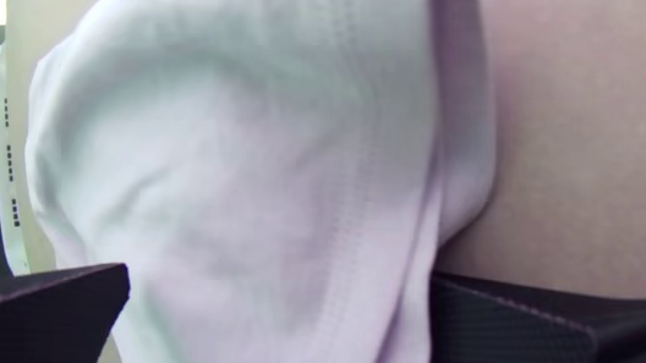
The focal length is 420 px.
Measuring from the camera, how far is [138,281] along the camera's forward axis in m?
0.11

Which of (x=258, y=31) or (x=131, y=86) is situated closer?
(x=258, y=31)

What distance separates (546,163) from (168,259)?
95mm

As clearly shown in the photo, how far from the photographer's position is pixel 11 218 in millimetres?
888

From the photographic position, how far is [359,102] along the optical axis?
2.90 inches

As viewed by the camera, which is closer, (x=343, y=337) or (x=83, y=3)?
(x=343, y=337)

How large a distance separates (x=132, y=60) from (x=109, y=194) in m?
0.04

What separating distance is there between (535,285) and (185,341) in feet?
0.29

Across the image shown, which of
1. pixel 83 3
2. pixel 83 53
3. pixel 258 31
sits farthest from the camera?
pixel 83 3

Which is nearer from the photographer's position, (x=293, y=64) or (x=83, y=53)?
(x=293, y=64)

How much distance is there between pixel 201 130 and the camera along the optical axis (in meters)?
0.09

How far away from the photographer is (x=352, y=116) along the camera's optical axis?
2.98 inches

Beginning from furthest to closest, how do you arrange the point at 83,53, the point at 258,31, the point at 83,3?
1. the point at 83,3
2. the point at 83,53
3. the point at 258,31

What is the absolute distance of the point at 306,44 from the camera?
6.9 centimetres

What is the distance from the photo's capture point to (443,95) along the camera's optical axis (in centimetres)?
7.3

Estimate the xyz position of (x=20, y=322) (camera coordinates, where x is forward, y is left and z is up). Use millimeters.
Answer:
(55, 50, -25)

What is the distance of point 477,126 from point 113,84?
0.09m

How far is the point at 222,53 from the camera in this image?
0.261 ft

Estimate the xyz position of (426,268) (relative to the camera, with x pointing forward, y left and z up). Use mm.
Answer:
(79, -20, -17)

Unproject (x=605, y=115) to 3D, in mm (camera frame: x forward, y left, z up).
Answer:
(76, -63, 13)

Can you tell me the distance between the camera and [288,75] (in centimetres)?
7.6

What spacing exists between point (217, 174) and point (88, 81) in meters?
0.05

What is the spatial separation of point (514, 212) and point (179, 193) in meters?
0.08
